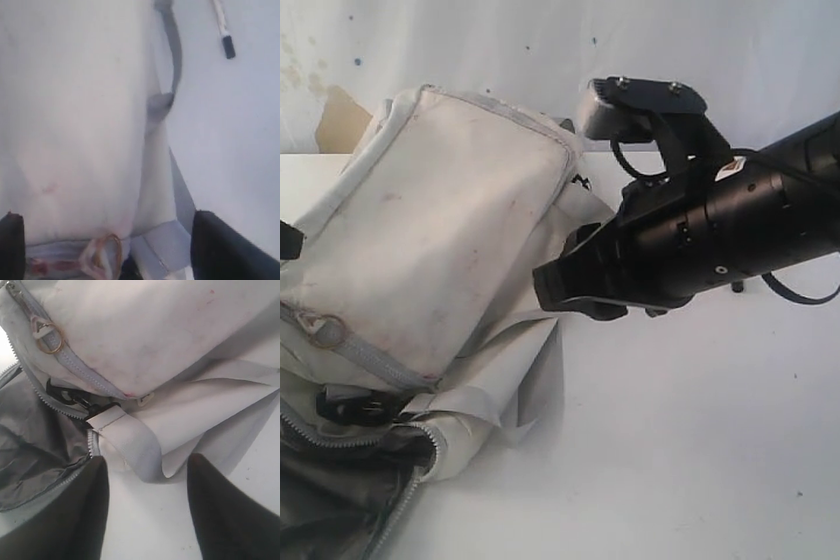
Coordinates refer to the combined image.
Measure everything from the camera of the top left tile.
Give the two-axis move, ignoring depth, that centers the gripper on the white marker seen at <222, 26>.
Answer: right: 17.0 cm, up: 6.4 cm
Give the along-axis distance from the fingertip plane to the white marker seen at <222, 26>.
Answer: approx. 40.5 cm
